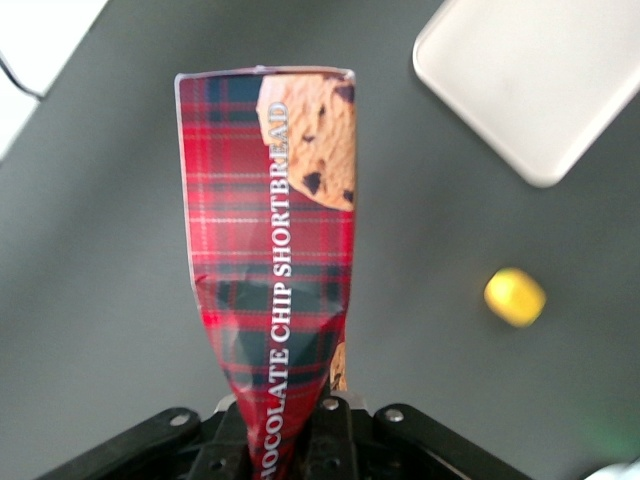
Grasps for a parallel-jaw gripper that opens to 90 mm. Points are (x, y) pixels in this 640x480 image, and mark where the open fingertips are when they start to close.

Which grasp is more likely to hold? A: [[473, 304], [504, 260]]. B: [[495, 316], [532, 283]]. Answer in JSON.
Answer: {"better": "B", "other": "slips"}

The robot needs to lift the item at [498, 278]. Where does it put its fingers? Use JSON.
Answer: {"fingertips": [[496, 318], [531, 281]]}

